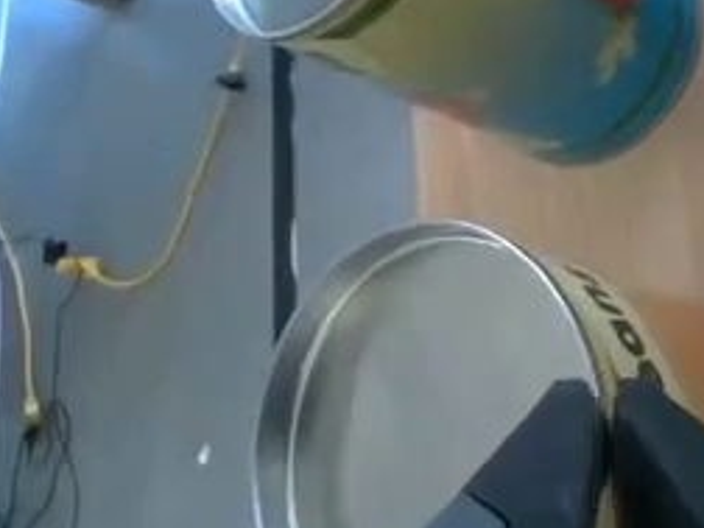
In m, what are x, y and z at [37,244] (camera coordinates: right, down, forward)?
(-0.870, -0.056, 2.759)

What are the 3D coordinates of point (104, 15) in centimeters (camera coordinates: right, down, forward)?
(-69.2, -71.6, 275.8)

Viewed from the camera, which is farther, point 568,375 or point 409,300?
point 409,300

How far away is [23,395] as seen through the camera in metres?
2.519

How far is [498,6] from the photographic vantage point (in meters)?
0.169

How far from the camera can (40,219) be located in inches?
109.55

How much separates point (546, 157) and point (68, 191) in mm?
2597

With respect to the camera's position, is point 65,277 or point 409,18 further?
point 65,277

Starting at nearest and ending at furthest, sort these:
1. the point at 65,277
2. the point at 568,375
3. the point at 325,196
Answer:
1. the point at 568,375
2. the point at 325,196
3. the point at 65,277

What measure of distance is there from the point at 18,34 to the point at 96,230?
3.369 feet

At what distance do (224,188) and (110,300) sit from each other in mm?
494

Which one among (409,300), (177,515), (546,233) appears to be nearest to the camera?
(409,300)

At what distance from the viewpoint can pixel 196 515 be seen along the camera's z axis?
1.967m

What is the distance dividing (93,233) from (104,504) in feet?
2.337

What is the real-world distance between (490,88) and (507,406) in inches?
3.52

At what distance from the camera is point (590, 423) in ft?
0.290

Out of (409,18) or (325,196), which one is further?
(325,196)

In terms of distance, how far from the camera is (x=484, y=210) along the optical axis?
0.825 ft

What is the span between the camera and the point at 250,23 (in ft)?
0.581

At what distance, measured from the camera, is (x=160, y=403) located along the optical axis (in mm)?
2138

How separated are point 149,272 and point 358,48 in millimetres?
2173

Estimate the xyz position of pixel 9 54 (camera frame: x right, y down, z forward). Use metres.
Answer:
(-1.102, -0.691, 3.212)

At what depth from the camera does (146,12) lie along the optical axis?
257.3cm
